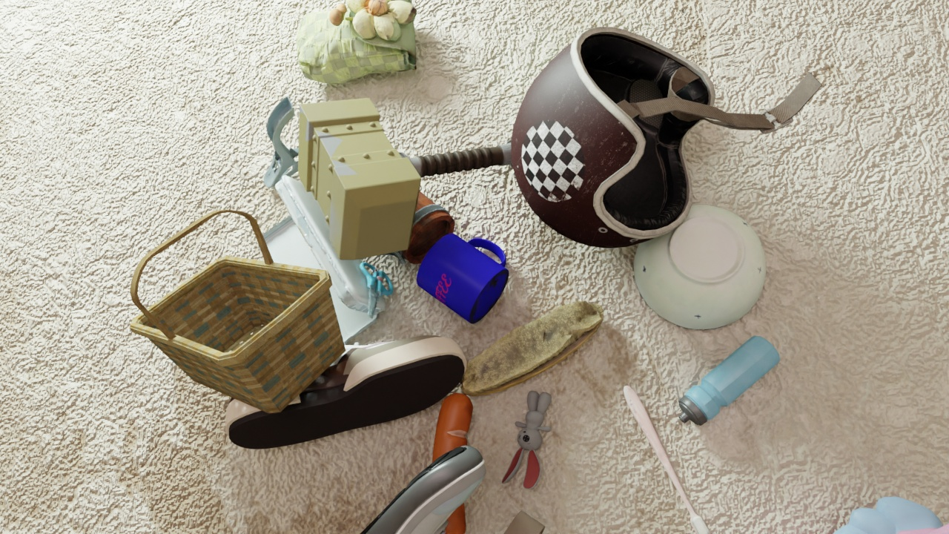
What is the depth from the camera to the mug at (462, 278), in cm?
84.6
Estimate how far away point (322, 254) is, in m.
0.814
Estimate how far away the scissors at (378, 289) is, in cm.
83.0
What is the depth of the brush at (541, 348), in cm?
81.2
